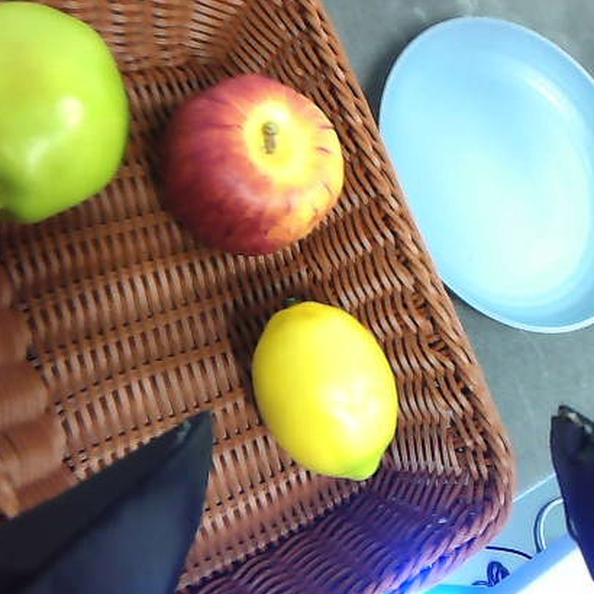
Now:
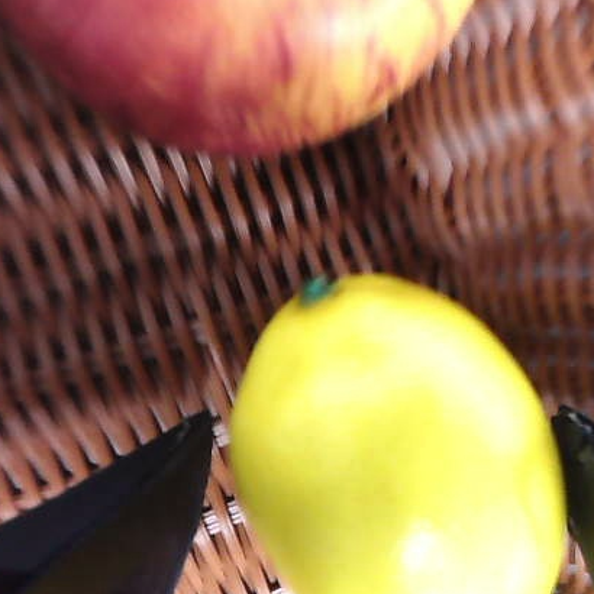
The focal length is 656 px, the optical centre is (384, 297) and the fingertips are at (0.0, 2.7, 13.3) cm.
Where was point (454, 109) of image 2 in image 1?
[331, 243]
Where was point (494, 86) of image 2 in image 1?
[347, 231]
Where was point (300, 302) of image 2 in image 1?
[284, 306]
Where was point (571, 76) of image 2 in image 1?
[375, 223]
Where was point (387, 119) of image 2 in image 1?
[300, 252]
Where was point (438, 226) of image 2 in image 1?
[327, 295]
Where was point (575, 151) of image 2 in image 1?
[382, 250]
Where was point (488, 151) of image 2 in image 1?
[347, 258]
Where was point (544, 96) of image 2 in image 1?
[366, 232]
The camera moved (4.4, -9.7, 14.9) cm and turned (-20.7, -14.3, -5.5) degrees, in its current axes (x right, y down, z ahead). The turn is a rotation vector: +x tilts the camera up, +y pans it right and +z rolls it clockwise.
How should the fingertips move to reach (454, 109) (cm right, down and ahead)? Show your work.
Same point in image 1: (331, 243)
Lens distortion: small
Corrected for the turn = (331, 243) rotated by (20.7, 14.3, 5.5) degrees = (519, -15)
Shift in y = -15 - 109 = -124 px
Pixels from centre = -15 - 297 = -312 px
Depth = (focal length × move down - pixels from centre × move ahead) / shift = (656 × (-9.7) - (-312) × 14.9) / (-124) = (-6363.2 - (-4648.8)) / (-124) = -1714.4 / (-124) = 13.8 cm
Right of the camera = (x - centre x) × depth / focal length = (454 - 384) × 13.8 / 656 = 1.5 cm
Down from the camera = (y - centre y) × depth / focal length = (109 - 297) × 13.8 / 656 = -4.0 cm
From the fingertips = (right, down, depth) - fingertips = (1.5, -4.0, 13.8) - (0.0, 2.7, 13.3) = (1.5, -6.7, 0.5) cm
Between the fingers? no
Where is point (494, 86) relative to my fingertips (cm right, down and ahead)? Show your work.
Same point in image 1: (347, 231)
Lens distortion: small
Corrected for the turn = (347, 231) rotated by (20.7, 14.3, 5.5) degrees = (539, -30)
Shift in y = -30 - 86 = -116 px
Pixels from centre = -30 - 297 = -327 px
Depth = (focal length × move down - pixels from centre × move ahead) / shift = (656 × (-9.7) - (-327) × 14.9) / (-116) = (-6363.2 - (-4872.3)) / (-116) = -1490.9 / (-116) = 12.9 cm
Right of the camera = (x - centre x) × depth / focal length = (494 - 384) × 12.9 / 656 = 2.2 cm
Down from the camera = (y - centre y) × depth / focal length = (86 - 297) × 12.9 / 656 = -4.1 cm
From the fingertips = (right, down, depth) - fingertips = (2.2, -4.1, 12.9) - (0.0, 2.7, 13.3) = (2.2, -6.8, -0.4) cm
Between the fingers? no
